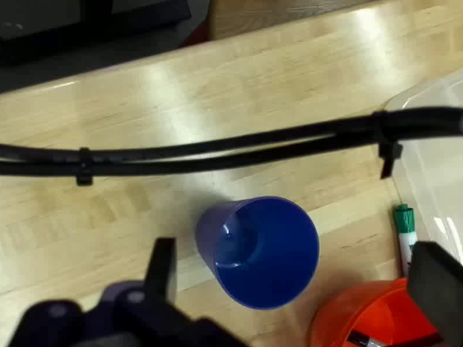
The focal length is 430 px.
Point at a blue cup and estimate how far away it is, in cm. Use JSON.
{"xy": [255, 233], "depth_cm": 39.9}
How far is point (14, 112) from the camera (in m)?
0.341
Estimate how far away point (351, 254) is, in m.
0.434
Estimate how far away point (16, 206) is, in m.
0.346
